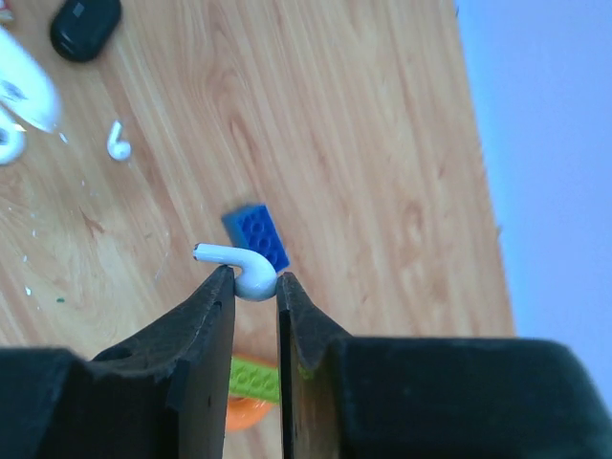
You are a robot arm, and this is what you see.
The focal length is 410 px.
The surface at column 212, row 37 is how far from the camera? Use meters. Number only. 0.370
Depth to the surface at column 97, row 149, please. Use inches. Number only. 12.8
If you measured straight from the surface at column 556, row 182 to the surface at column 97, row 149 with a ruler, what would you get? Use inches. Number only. 21.4
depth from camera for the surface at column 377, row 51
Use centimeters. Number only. 47.8
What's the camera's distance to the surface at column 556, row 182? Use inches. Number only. 21.7
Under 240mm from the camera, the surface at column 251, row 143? nope
